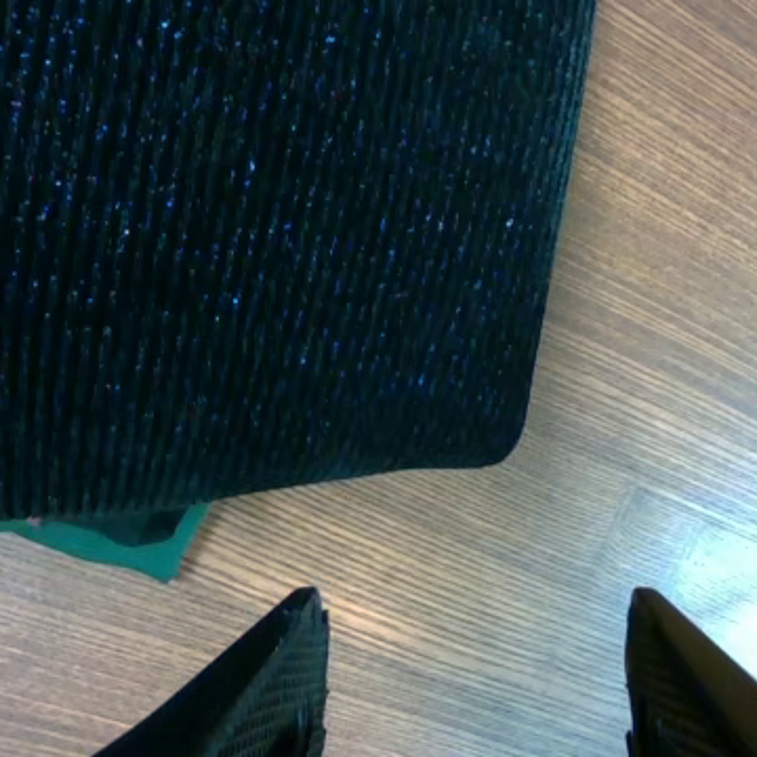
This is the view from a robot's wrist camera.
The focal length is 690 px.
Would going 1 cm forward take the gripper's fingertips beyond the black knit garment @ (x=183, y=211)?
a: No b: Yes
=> a
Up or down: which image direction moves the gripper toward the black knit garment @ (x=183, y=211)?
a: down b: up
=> b
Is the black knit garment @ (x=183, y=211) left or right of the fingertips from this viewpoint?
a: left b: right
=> a
